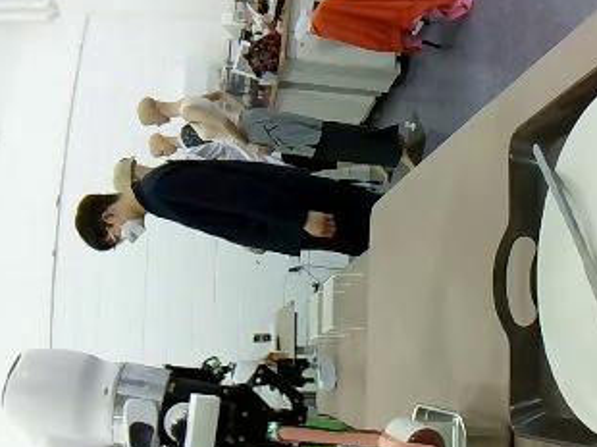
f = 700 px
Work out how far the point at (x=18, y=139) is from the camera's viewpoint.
approximately 4.54 m
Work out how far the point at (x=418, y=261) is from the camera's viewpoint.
approximately 1.03 m
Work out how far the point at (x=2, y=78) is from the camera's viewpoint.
approximately 4.57 m
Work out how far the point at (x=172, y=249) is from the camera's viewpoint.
approximately 4.60 m
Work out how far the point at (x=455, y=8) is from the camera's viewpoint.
approximately 3.32 m
